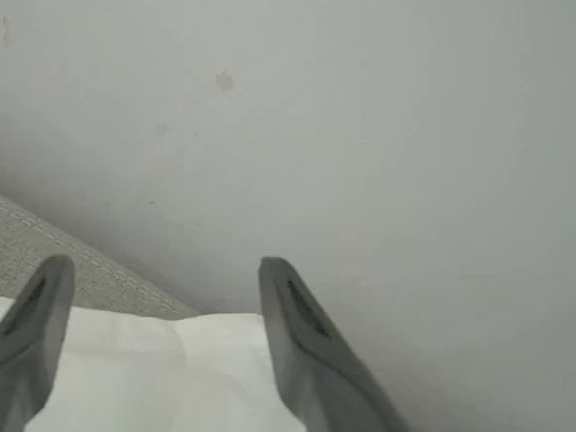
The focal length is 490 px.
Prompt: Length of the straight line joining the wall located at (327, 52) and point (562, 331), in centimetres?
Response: I get 20.4 centimetres.

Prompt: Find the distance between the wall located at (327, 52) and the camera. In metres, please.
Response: Roughly 0.213 metres.

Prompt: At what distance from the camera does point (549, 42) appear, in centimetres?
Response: About 19.8 centimetres.

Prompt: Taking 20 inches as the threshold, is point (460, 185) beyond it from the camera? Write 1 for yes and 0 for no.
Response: 0

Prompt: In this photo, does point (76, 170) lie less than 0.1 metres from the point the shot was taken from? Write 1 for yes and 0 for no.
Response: 0

